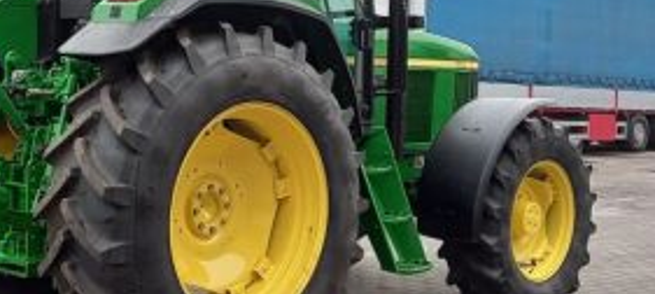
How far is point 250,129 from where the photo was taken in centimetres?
482

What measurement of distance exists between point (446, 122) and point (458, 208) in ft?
2.57

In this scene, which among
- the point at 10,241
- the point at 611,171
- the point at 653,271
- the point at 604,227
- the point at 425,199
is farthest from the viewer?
the point at 611,171

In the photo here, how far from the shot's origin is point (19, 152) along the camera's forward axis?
4.98 meters

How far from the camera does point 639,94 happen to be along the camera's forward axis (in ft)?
76.6

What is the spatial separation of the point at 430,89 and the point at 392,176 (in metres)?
1.33

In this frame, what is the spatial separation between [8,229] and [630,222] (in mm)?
8123

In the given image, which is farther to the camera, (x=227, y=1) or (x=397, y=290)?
(x=397, y=290)

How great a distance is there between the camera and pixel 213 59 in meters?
4.41

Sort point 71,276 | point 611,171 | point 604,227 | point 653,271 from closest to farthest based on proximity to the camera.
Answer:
point 71,276 < point 653,271 < point 604,227 < point 611,171

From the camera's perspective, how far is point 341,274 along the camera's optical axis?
16.1ft

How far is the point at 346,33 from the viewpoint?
18.9 ft

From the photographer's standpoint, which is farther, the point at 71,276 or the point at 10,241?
the point at 10,241

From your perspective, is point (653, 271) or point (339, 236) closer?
point (339, 236)

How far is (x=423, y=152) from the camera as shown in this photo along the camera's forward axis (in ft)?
21.8

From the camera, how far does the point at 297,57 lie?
4.82 m

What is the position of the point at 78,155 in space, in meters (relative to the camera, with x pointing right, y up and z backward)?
(-0.97, -0.03, -4.13)

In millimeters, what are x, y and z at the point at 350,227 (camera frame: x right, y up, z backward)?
(102, -364, -4936)

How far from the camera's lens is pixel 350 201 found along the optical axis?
493 centimetres

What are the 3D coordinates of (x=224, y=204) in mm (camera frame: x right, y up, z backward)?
(-461, -256, -4822)

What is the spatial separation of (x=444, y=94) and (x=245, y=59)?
8.78 feet

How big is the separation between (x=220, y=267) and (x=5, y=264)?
3.22 feet

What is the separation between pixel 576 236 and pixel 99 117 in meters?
3.54
